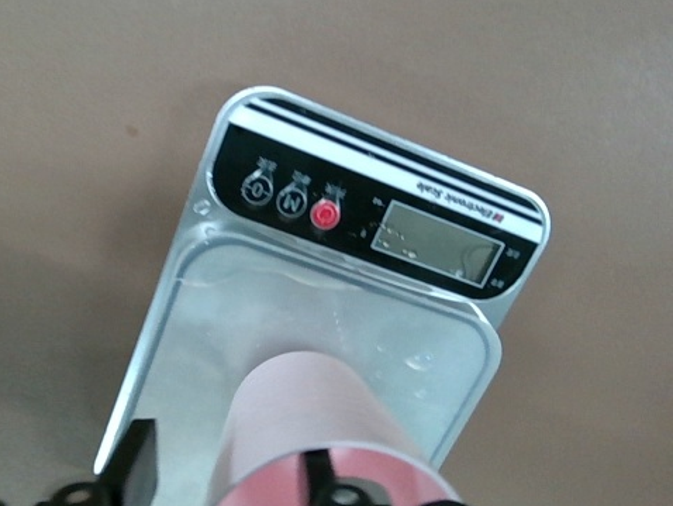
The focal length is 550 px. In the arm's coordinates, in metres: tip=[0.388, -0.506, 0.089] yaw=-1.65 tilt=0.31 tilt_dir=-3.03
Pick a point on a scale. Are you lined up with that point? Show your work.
Scale: pixel (335, 238)
Where the gripper would land: (226, 452)
Gap right in the picture ≈ 0.047 m
Gap up in the picture ≈ 0.036 m
Picture right, in the arm's axes = (cos(yaw), sin(yaw)) = (cos(-1.65), sin(-1.65)) = (-0.079, -0.997)
Picture up, in the arm's axes = (-sin(yaw), cos(yaw)) = (0.997, -0.079)
Move = gap right × picture right + gap up × picture up = 0.047 × (-0.079, -0.997) + 0.036 × (0.997, -0.079) = (0.032, -0.050) m
Goal = tip + move = (0.388, -0.506) + (0.032, -0.050) = (0.420, -0.556) m
Distance to move = √(0.032² + (-0.050)²) = 0.059 m
Lined up (within 0.02 m)? 0.059 ≥ 0.02, so no
